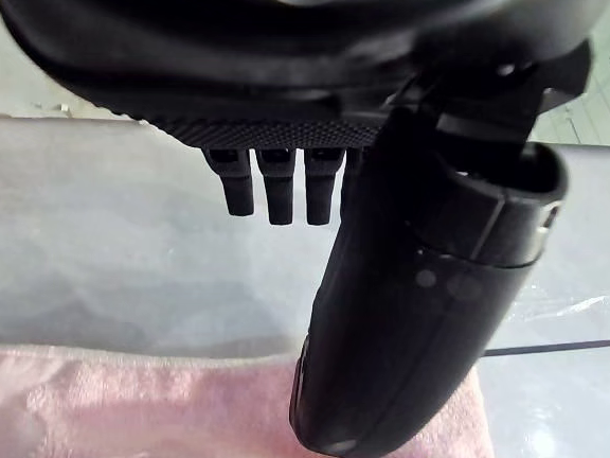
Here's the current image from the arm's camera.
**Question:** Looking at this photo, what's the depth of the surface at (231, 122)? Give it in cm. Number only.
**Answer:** 7.2

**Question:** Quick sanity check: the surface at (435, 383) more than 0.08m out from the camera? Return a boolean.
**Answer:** False

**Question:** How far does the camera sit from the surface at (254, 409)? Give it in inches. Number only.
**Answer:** 7.7

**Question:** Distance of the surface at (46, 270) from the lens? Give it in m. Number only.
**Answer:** 0.248

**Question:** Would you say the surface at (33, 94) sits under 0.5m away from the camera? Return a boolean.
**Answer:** True

